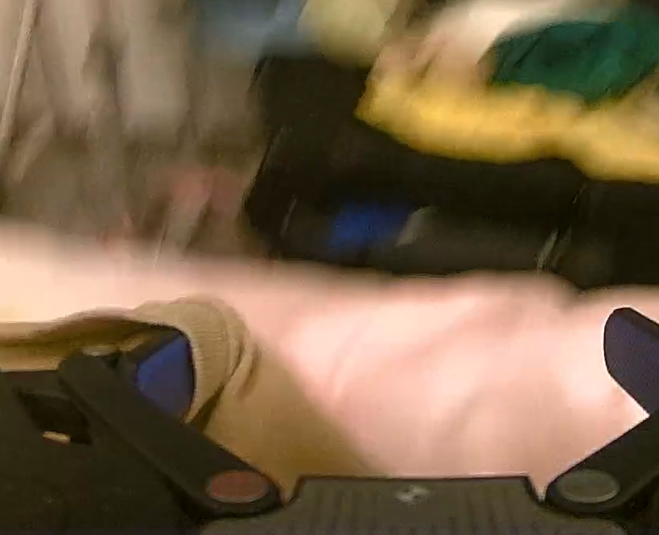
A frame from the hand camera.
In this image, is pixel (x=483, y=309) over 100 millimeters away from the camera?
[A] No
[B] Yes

[B] Yes

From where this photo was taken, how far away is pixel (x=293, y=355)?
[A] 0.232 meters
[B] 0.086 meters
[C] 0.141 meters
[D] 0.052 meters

[A] 0.232 meters

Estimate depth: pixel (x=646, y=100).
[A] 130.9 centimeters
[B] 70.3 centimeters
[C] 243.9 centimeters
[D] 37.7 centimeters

[B] 70.3 centimeters

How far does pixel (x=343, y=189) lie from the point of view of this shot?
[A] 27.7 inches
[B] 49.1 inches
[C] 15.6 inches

[A] 27.7 inches

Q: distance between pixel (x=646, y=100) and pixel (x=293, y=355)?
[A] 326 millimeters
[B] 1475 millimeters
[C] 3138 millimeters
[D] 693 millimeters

[D] 693 millimeters

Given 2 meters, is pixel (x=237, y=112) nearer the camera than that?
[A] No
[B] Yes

[B] Yes

